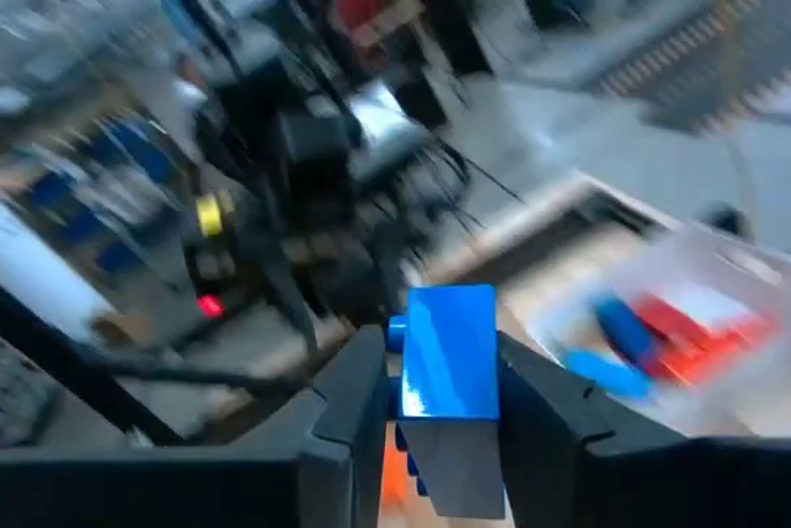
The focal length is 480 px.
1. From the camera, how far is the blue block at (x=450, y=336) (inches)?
3.9 in
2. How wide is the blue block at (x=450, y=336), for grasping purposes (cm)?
1.9 cm
